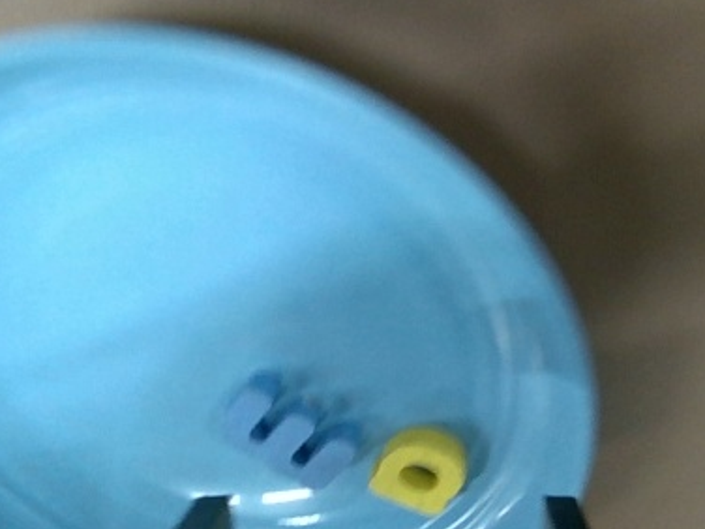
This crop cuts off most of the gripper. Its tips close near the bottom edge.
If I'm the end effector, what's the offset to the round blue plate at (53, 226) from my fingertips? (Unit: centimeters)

left 8.2 cm, up 6.7 cm and forward 1.7 cm

